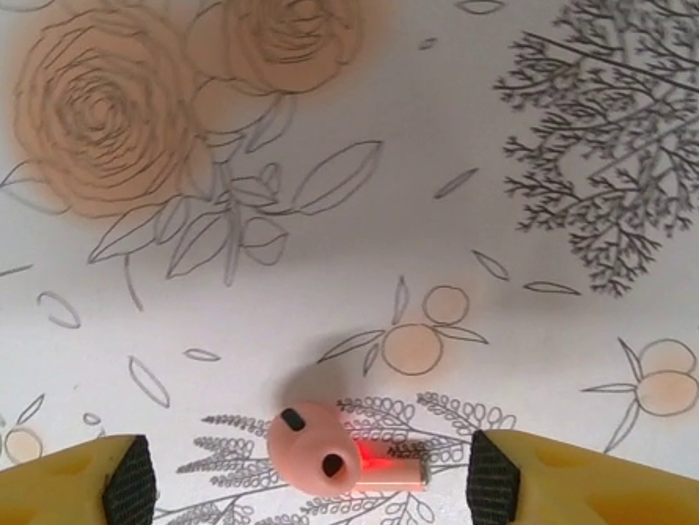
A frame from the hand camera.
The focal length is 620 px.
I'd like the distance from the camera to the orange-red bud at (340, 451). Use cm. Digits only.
10.9

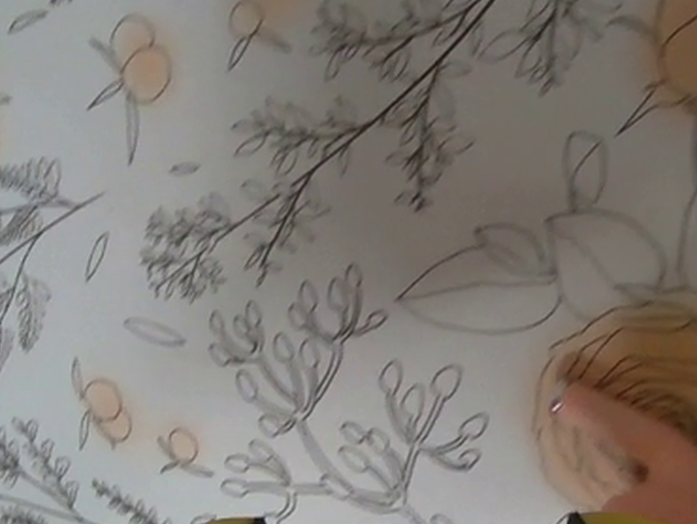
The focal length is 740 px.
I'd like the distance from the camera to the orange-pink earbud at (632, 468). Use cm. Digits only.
10.6

